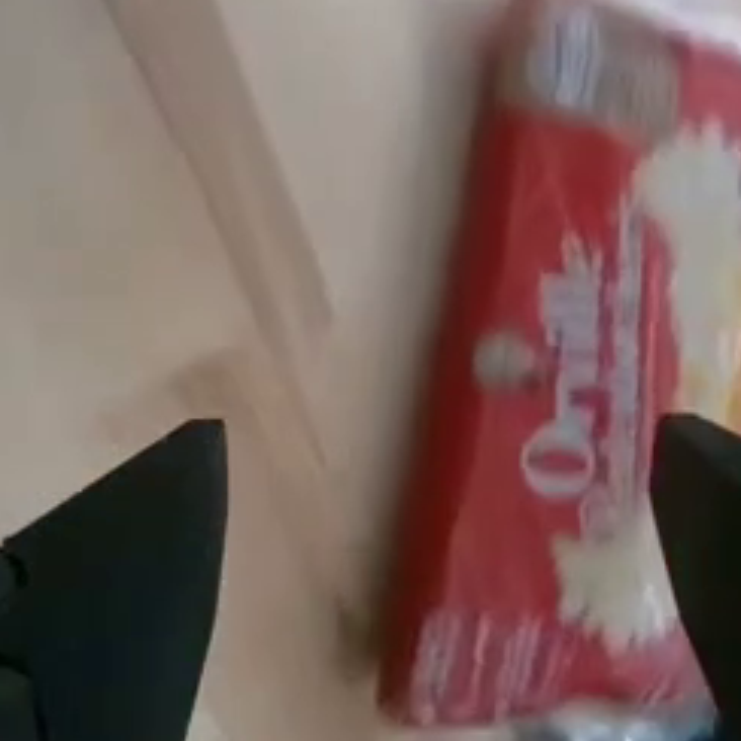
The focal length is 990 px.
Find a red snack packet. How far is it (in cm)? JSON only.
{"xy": [633, 375], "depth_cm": 22.4}
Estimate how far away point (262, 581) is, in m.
0.208
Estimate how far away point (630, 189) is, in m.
0.218
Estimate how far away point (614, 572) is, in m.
0.230
